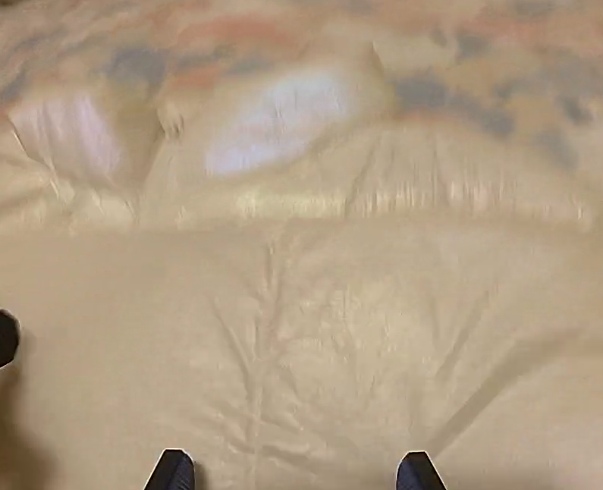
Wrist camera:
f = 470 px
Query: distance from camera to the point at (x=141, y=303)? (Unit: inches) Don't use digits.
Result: eight inches
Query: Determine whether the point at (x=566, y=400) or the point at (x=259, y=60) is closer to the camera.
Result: the point at (x=566, y=400)
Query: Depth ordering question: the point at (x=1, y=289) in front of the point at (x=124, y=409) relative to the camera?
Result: nope
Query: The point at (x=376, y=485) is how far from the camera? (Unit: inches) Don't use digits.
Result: five inches
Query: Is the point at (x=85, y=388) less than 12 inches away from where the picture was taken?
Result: yep
